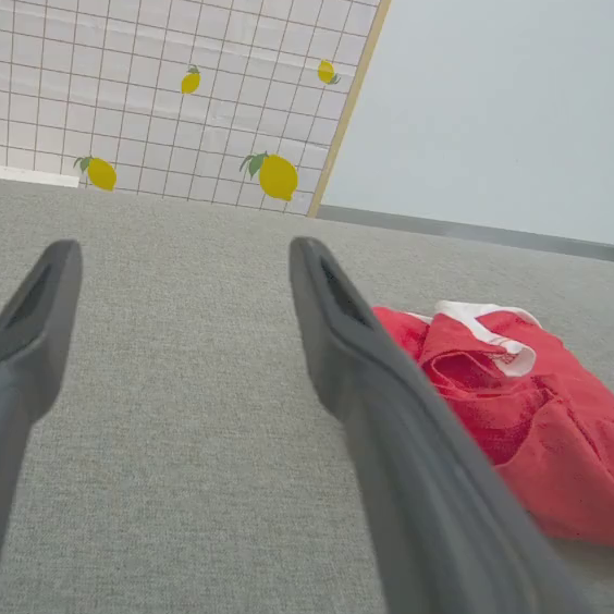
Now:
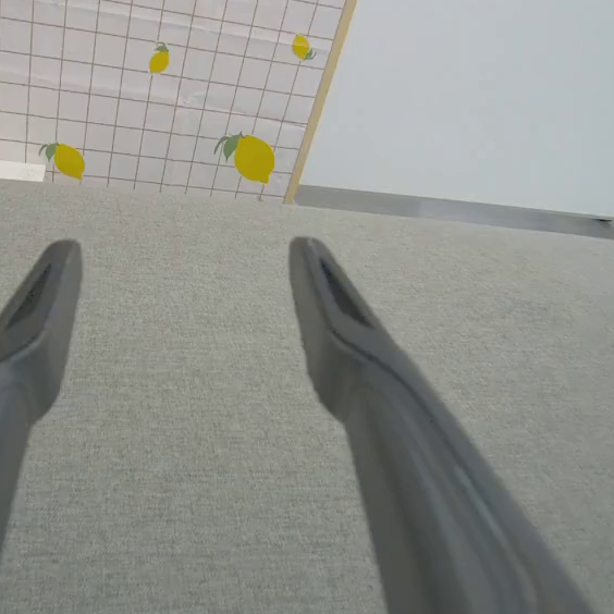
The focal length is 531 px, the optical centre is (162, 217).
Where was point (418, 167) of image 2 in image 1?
[440, 191]
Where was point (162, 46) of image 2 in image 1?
[194, 68]
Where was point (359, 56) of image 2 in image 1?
[383, 81]
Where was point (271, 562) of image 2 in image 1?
[282, 504]
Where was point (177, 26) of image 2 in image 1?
[209, 50]
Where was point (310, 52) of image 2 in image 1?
[335, 77]
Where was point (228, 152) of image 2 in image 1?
[252, 171]
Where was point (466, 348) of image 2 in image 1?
hidden
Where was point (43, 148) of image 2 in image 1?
[77, 161]
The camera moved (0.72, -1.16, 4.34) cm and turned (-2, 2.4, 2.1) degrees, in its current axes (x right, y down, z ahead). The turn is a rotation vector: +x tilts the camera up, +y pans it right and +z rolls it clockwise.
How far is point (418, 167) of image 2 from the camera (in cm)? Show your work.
Same point in image 1: (440, 191)
Lens distortion: small
Corrected for the turn = (440, 191) rotated by (2, -2.4, -2.1) degrees = (411, 164)
Disparity in x = 411 - 418 = -7 px, too small to triangulate
Depth by eye ≈ 120.1 cm
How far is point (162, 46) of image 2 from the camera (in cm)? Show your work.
Same point in image 1: (194, 68)
Lens distortion: small
Corrected for the turn = (194, 68) rotated by (2, -2.4, -2.1) degrees = (166, 47)
Disparity in x = 166 - 162 = 4 px, too small to triangulate
Depth by eye ≈ 85.6 cm
